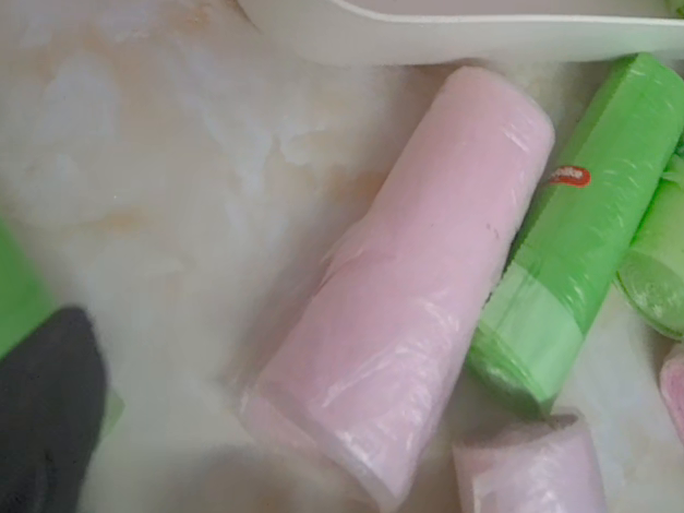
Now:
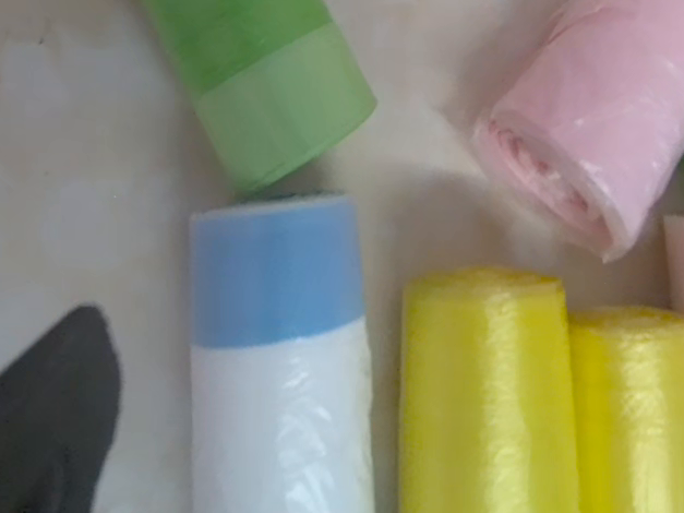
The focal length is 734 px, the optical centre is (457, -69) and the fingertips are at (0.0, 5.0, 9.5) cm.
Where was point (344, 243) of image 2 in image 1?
out of view
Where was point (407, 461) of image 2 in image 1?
out of view
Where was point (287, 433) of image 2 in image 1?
out of view
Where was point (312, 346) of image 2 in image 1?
out of view
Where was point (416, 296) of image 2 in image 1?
out of view
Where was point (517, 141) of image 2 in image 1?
[282, 410]
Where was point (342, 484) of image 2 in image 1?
out of view
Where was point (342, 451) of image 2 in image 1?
out of view
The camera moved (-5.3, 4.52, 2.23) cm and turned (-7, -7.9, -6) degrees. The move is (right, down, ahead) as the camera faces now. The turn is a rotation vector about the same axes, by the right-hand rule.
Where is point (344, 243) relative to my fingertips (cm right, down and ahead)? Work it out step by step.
In image 1: out of view, so can't triangulate
Estimated depth ~ 18.9 cm
Right of the camera ~ -2.9 cm
Down from the camera ~ 7.5 cm
From the fingertips = (right, down, depth) - fingertips = (-2.9, 7.5, 18.9) - (0.0, 5.0, 9.5) = (-2.9, 2.5, 9.4) cm
If I closed now, would that point be between the fingertips? no
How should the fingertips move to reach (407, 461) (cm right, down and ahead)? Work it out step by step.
In image 1: out of view, so can't triangulate
Estimated depth ~ 19.3 cm
Right of the camera ~ -1.3 cm
Down from the camera ~ 13.1 cm
From the fingertips = (right, down, depth) - fingertips = (-1.3, 13.1, 19.3) - (0.0, 5.0, 9.5) = (-1.3, 8.1, 9.8) cm
If I closed now, would that point be between the fingertips? no
